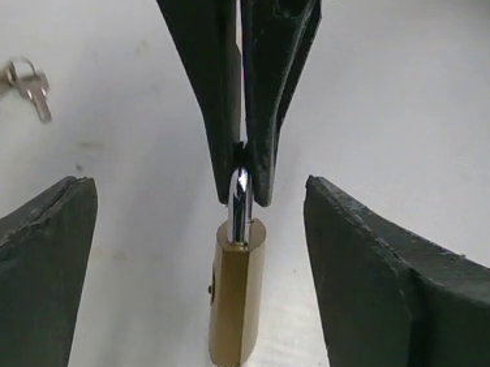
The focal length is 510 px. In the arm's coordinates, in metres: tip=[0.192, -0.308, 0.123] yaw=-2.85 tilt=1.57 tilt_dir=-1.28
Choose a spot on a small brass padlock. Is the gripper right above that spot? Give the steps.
Small brass padlock: at (236, 294)
Going straight down, the gripper lands at: (203, 320)
Offset right in the picture ≈ 0.012 m
Offset up in the picture ≈ -0.018 m, ignoring height (the point only appears above the landing spot because of the viewpoint)
Picture right, in the arm's axes = (cos(yaw), sin(yaw)) = (cos(-2.85), sin(-2.85)) = (-0.958, -0.287)
Picture up, in the arm's axes = (-sin(yaw), cos(yaw)) = (0.287, -0.958)
Move = offset right * picture right + offset up * picture up = 0.012 * (-0.958, -0.287) + (-0.018) * (0.287, -0.958) = (-0.017, 0.014) m
Goal = tip + move = (0.192, -0.308) + (-0.017, 0.014) = (0.175, -0.294) m
Distance to move = sqrt((-0.017)^2 + 0.014^2) = 0.022 m
Lined up (within 0.02 m)? 0.022 >= 0.02, so no
